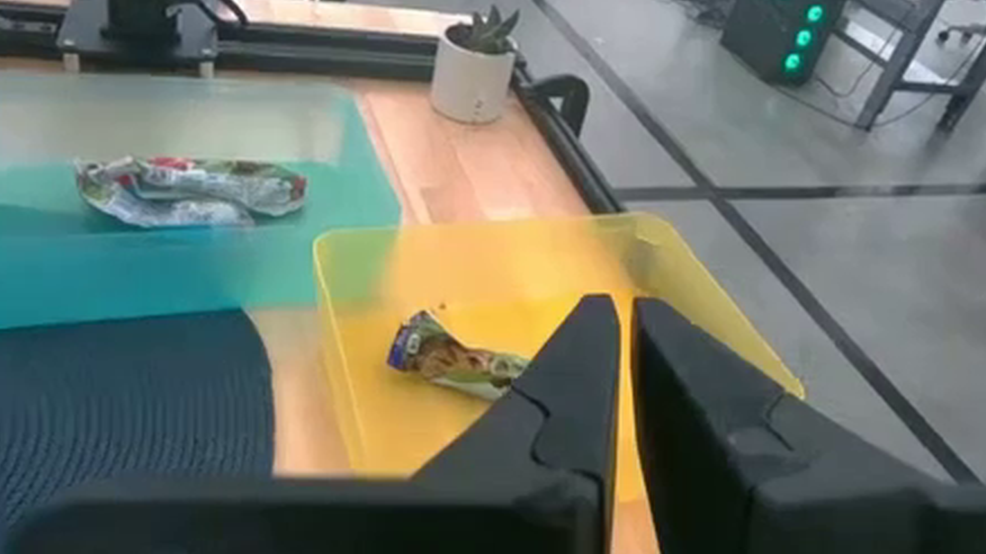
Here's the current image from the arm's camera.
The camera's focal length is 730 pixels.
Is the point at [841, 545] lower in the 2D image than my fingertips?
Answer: yes
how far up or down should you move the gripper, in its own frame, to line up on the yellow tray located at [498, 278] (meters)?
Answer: 0.164 m down
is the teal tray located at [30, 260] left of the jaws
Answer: yes
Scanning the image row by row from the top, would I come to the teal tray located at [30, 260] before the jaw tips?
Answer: yes
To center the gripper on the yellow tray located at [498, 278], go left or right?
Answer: left
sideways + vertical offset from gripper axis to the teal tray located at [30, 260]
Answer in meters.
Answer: 0.282 m left and 0.097 m down
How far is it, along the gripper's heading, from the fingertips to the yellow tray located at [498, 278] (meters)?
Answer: 0.370 m
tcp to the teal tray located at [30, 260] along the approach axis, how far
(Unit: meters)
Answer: 0.249 m
